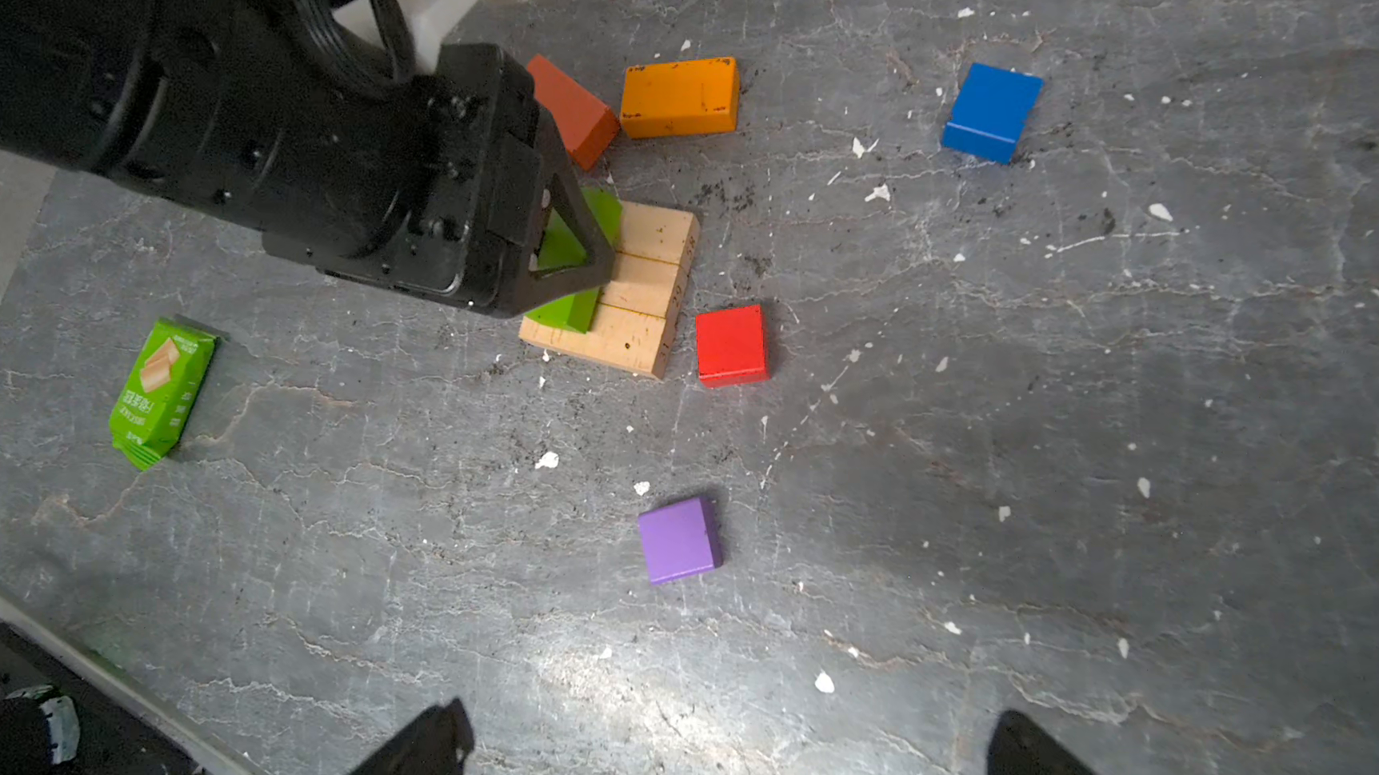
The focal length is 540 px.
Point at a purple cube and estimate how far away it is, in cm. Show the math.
Location: (681, 543)
Edges: (643, 549), (716, 530)
Size in the image = sqrt((716 - 643)^2 + (549 - 530)^2) = 75 px
True size ≈ 3.3 cm
Distance = focal length * true size / size in the image = 540 * 3.3 / 75 = 23.8 cm
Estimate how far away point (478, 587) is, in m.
0.267
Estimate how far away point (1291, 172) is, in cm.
20.9
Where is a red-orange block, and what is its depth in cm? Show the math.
Location: (585, 120)
Edges: (528, 70), (606, 148)
Size in the image = sqrt((606 - 528)^2 + (148 - 70)^2) = 110 px
True size ≈ 6.1 cm
Distance = focal length * true size / size in the image = 540 * 6.1 / 110 = 29.9 cm
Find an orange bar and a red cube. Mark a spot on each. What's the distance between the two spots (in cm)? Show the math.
Orange bar: at (681, 97), depth ≈ 26.5 cm
Red cube: at (729, 333), depth ≈ 23.9 cm
Difference in the image plane ≈ 11.6 cm
Depth difference = 26.5 - 23.9 = 2.6 cm
Total distance = sqrt(difference in the image plane^2 + depth difference^2) = sqrt(11.6^2 + 2.6^2) = 11.9 cm
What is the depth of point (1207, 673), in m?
0.192
